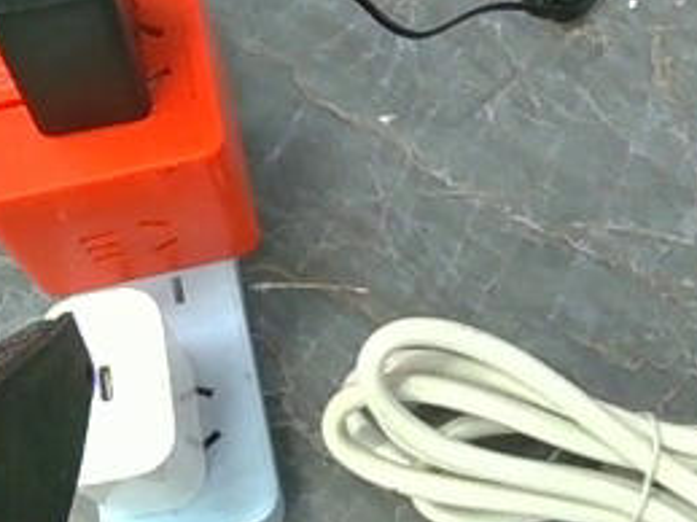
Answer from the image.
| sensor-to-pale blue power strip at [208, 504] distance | 29 cm |
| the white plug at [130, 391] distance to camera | 26 cm |
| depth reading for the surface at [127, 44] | 24 cm |
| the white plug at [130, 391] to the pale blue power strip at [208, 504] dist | 5 cm |
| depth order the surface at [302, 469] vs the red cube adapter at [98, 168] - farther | the surface at [302, 469] |
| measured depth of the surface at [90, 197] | 27 cm |
